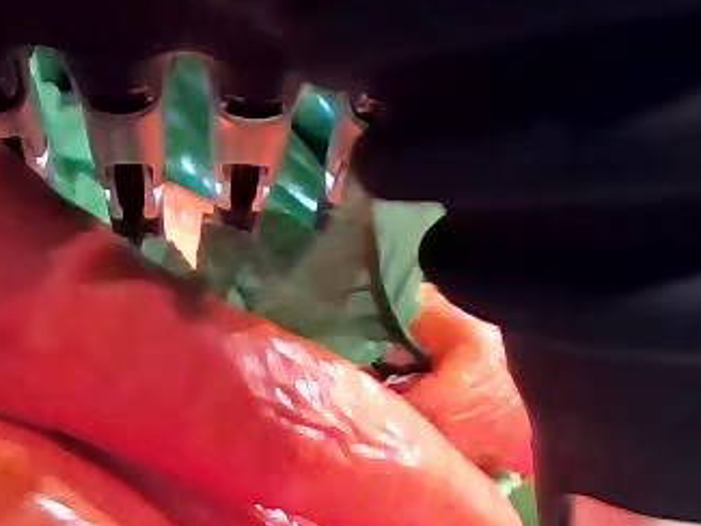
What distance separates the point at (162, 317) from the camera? 8.4 cm.
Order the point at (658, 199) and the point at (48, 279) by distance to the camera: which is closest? The point at (658, 199).
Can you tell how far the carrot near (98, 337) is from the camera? 7.9 cm.
